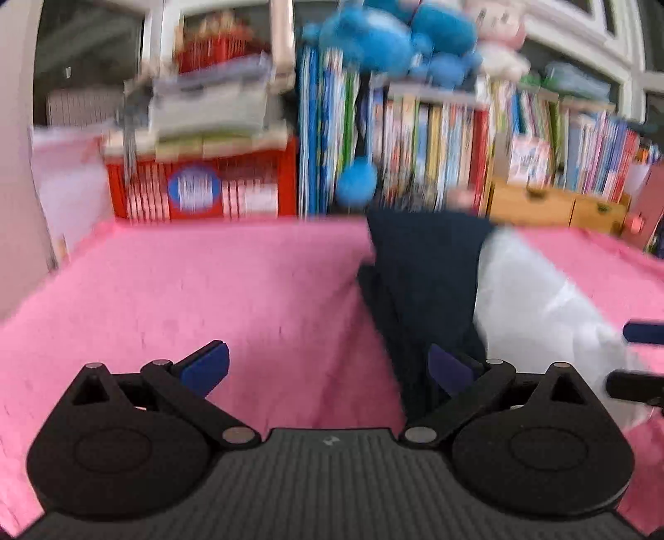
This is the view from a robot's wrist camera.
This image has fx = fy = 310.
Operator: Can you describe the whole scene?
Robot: A black gripper reaches over a surface covered in pink fabric, with a dark cloth and a white cloth lying on it. Behind it are a row of books, a red basket with papers piled on it, and some blue and pink soft toys. Windows with white frames are in the background.
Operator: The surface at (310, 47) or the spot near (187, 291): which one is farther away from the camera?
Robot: surface at (310, 47)
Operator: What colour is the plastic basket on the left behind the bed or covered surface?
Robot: The basket is red.
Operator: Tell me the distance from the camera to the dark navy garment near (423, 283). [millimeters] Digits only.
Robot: 208
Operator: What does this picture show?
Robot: It shows a gripper's view of dark and white cloth on a pink-covered surface, with books and soft toys behind.
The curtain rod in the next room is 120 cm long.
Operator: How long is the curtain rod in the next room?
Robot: 120 cm
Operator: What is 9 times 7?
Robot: 63
